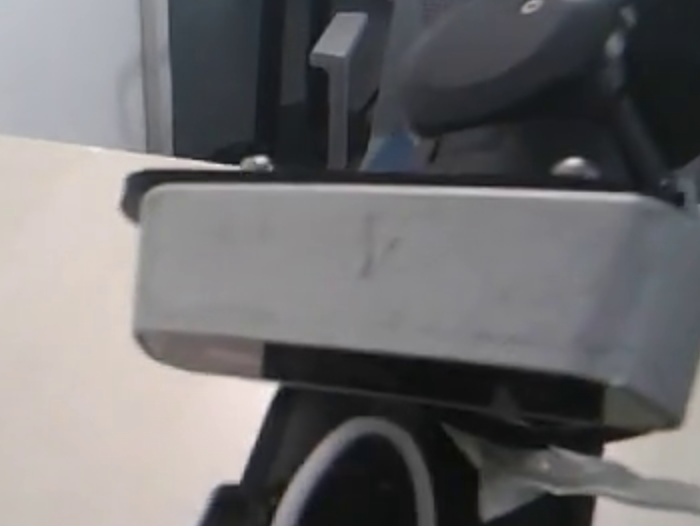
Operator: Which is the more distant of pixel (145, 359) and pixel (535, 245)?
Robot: pixel (145, 359)
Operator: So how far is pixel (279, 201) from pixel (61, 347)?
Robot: 0.574 meters
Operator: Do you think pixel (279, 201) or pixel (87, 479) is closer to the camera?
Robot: pixel (279, 201)
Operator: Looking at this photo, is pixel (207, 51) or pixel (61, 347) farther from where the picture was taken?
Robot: pixel (207, 51)
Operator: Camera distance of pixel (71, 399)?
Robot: 0.621 meters
